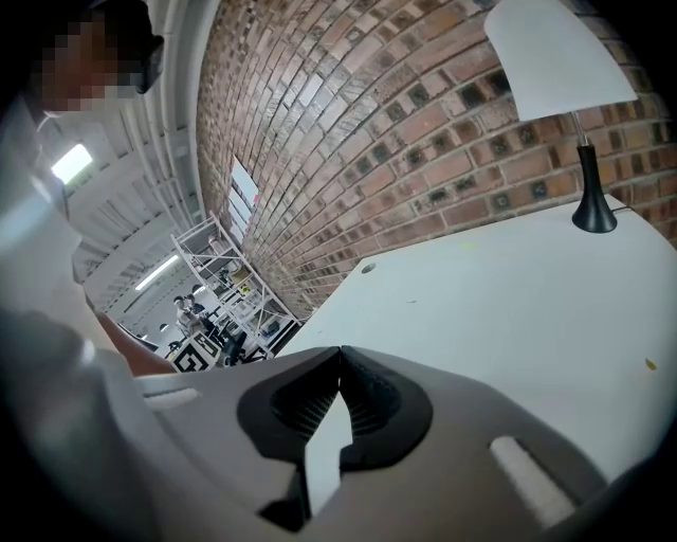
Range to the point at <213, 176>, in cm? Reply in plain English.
The range from the camera to the point at <213, 176> is 111.0 cm.
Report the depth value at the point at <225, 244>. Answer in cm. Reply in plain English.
The point at <225, 244> is at a depth of 185.8 cm.
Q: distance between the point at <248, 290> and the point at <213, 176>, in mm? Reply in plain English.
Taking depth into account, the point at <248, 290> and the point at <213, 176> are 1549 mm apart.
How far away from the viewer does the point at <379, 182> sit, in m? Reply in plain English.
From the lens, the point at <379, 182> is about 0.430 m away.
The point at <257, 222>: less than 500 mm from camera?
no
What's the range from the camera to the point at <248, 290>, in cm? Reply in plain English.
The camera sees the point at <248, 290> at a depth of 211.9 cm.
